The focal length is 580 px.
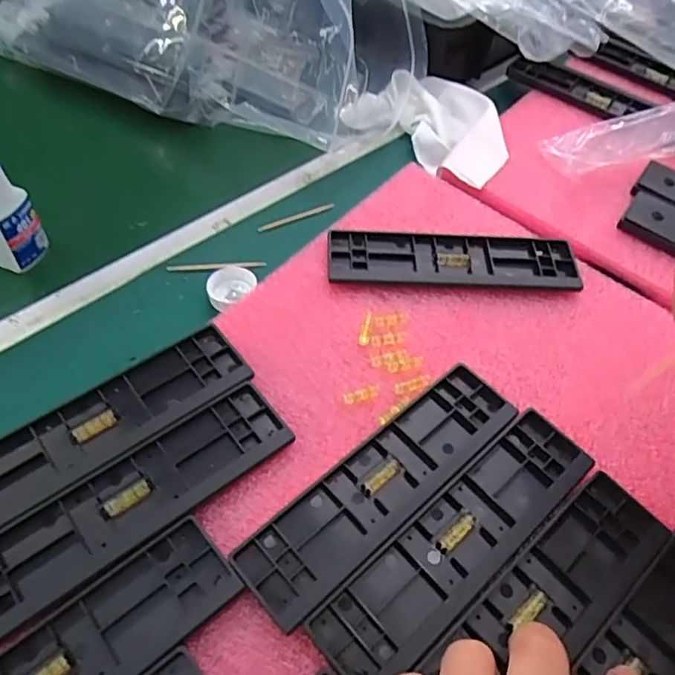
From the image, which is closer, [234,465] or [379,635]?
[379,635]

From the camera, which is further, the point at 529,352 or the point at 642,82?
the point at 642,82

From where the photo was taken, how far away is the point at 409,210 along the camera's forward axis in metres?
0.403

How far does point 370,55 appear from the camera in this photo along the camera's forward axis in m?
0.504

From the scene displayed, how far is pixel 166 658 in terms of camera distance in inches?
9.24

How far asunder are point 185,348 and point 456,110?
1.046ft

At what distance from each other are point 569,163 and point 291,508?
327 mm

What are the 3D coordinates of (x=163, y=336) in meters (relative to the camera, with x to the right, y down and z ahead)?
(-0.104, -0.001, 0.351)

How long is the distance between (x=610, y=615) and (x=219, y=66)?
460 mm

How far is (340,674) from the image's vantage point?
0.756ft

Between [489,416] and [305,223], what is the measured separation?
19.7 centimetres

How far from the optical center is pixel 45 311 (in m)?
0.361

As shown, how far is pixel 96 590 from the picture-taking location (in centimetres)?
24.6

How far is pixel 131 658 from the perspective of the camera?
0.233m

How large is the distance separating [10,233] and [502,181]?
336mm

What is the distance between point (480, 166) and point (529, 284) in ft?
0.383

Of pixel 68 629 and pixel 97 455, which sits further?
pixel 97 455

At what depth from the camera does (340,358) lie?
330 millimetres

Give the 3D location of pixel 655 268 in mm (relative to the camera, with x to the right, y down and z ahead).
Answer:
(211, -46, 388)

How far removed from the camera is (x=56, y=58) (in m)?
0.502

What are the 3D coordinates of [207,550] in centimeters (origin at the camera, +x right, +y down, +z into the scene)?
(-5.8, 9.4, 25.9)

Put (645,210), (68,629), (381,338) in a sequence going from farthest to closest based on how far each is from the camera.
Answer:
(645,210)
(381,338)
(68,629)

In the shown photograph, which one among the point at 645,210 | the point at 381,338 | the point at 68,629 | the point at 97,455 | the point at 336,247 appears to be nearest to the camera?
the point at 68,629
